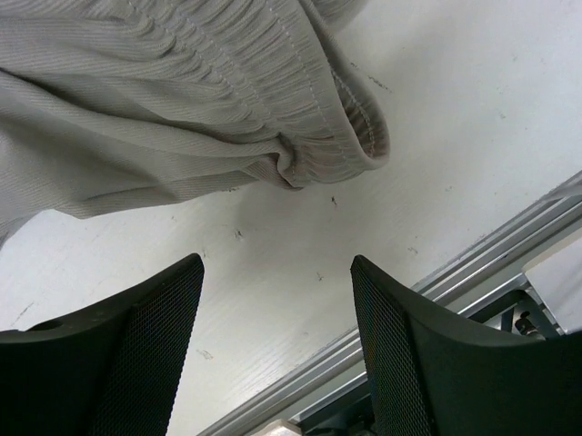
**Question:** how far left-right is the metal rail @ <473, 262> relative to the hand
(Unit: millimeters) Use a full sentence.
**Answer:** The TCP must translate sideways to align with the metal rail @ <473, 262>, by 124 mm to the right.

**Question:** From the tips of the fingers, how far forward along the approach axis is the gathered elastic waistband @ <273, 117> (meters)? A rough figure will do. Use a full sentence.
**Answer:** For the fingertips to be even with the gathered elastic waistband @ <273, 117>, the arm must advance 0.03 m.

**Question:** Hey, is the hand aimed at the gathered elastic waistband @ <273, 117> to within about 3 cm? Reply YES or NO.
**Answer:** NO

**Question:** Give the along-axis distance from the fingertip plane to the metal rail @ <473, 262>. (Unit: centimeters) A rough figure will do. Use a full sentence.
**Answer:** The axial distance from the jaws to the metal rail @ <473, 262> is 4 cm.

